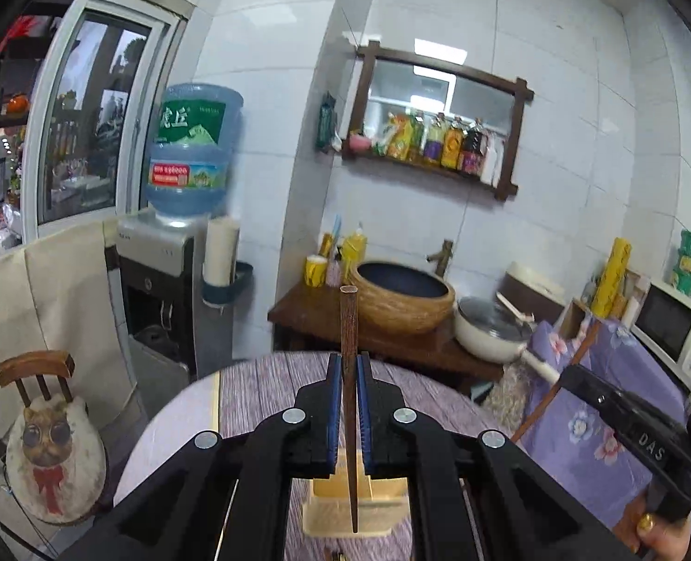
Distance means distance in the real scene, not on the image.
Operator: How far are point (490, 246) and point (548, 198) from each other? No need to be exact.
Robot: Approximately 367 mm.
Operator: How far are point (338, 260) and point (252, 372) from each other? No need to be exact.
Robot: Approximately 629 mm.
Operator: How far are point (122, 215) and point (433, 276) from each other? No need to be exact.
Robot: Approximately 1135 mm.
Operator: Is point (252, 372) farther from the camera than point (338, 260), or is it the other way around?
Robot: Point (338, 260).
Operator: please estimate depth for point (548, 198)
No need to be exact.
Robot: Approximately 973 mm.
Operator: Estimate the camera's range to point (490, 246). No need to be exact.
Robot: Approximately 1101 mm.
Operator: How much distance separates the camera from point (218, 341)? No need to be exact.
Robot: Approximately 913 mm.
